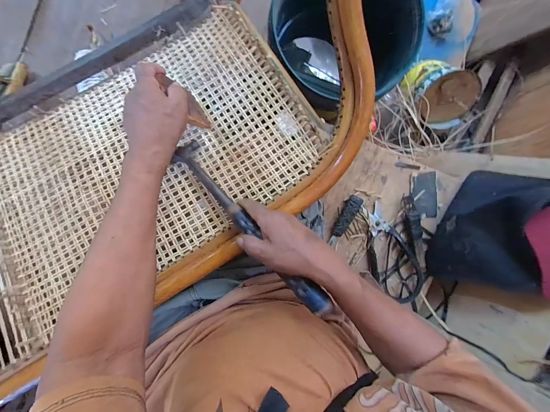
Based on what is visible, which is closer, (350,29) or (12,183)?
(350,29)

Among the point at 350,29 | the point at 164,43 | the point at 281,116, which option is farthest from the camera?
the point at 164,43

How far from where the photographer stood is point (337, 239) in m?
0.530

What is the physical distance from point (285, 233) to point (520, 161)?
555mm

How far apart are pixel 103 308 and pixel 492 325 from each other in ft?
2.118

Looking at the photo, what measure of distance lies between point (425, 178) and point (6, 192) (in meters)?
0.766

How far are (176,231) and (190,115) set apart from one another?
0.171 m

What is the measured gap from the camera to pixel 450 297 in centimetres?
54.8

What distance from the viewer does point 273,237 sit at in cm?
28.6

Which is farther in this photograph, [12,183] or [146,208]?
[12,183]

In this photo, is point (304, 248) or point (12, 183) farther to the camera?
point (12, 183)

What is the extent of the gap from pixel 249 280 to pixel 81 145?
1.182 feet

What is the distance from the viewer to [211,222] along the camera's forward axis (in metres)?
0.379

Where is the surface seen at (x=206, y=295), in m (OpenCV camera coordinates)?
(-0.103, 0.136, 0.378)

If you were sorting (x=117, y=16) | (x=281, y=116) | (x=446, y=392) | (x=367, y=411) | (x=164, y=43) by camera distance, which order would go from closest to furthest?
(x=367, y=411), (x=446, y=392), (x=281, y=116), (x=164, y=43), (x=117, y=16)

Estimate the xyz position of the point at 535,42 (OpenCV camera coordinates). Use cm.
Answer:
(82.8, -51.9, 79.5)

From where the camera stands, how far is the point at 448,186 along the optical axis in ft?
1.776

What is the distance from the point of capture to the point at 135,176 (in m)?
0.275

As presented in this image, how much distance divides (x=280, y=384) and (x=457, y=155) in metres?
0.653

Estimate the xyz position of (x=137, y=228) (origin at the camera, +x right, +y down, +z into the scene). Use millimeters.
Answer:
(-148, 24, 269)

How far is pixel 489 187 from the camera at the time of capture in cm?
48.0

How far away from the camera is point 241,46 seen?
42.1 cm

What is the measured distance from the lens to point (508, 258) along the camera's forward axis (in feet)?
1.353
